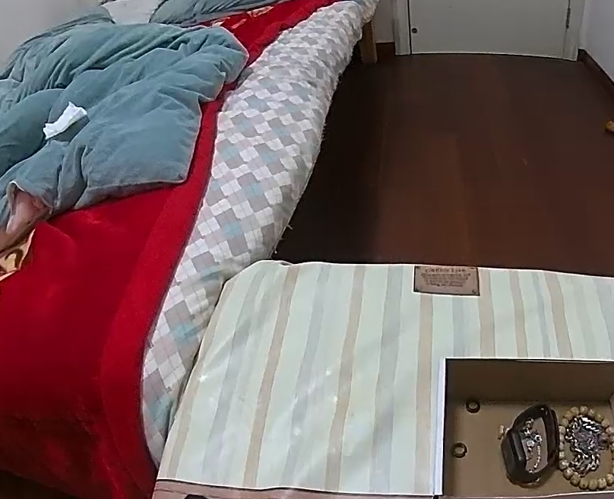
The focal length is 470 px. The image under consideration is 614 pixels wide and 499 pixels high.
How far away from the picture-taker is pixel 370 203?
138.1 cm

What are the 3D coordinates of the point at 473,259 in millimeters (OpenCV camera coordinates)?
(425, 16, 1150)

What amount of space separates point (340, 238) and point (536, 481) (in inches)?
39.38

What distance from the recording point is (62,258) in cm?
63.3

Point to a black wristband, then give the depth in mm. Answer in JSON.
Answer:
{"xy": [525, 447], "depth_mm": 351}

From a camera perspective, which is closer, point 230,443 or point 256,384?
point 230,443

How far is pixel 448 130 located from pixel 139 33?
1.116 m

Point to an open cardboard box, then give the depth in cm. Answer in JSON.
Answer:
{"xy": [441, 440], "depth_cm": 31.2}

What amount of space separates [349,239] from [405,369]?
85.4cm

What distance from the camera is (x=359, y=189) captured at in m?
1.441

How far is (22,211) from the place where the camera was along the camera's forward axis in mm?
723

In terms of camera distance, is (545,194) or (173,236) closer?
(173,236)

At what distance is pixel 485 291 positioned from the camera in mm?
493

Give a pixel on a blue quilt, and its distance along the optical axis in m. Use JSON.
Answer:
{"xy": [49, 150], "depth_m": 0.759}

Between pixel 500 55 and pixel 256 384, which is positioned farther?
pixel 500 55

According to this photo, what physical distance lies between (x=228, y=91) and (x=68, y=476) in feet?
2.517

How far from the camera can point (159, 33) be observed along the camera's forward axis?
3.302ft

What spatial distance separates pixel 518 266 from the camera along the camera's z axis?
1.101 m

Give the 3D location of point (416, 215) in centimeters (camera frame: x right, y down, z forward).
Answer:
(30.6, -10.1, 130.7)

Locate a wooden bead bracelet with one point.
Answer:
(592, 451)

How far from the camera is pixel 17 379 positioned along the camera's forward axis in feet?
1.661
